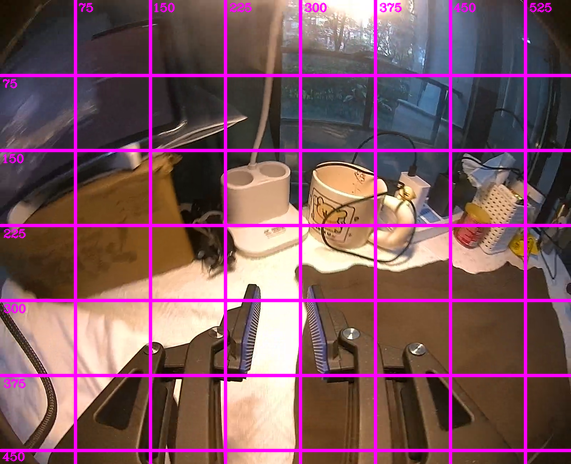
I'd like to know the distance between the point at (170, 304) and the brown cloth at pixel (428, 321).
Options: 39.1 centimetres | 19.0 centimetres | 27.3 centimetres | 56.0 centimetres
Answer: 27.3 centimetres
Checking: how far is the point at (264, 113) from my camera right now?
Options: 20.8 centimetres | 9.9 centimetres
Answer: 20.8 centimetres
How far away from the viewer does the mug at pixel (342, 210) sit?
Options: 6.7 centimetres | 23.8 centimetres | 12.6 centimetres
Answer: 23.8 centimetres
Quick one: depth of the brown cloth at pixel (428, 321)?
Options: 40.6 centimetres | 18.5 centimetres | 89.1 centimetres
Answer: 18.5 centimetres
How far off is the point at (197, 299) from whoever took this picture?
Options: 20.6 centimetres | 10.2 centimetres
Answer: 20.6 centimetres
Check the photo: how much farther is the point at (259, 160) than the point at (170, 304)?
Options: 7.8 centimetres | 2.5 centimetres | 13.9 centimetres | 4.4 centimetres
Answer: 7.8 centimetres
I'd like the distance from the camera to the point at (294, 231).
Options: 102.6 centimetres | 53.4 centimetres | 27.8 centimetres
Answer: 27.8 centimetres
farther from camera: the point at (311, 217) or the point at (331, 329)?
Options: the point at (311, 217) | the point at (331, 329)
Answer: the point at (311, 217)
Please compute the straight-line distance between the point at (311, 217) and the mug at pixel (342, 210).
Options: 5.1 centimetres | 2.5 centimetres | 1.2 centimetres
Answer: 5.1 centimetres
